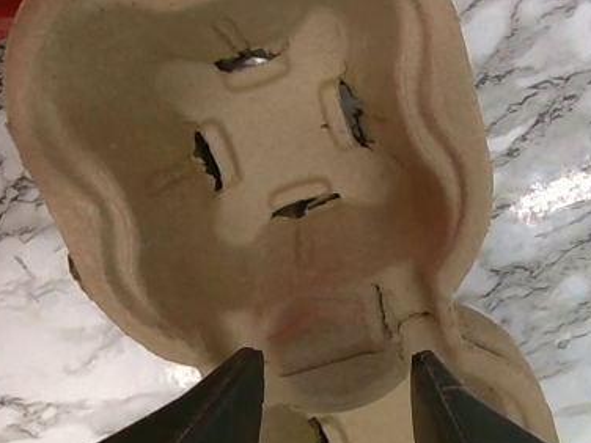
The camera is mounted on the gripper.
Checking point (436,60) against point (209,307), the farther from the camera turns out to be point (209,307).
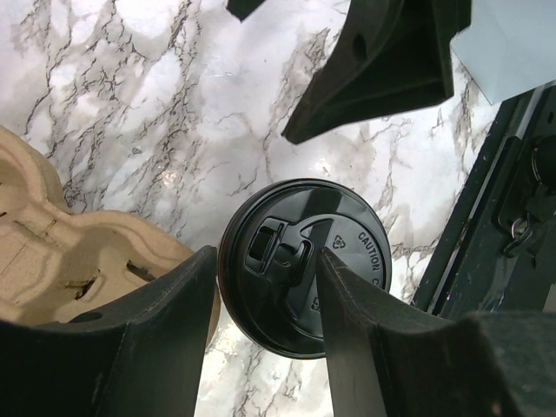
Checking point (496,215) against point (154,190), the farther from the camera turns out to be point (496,215).
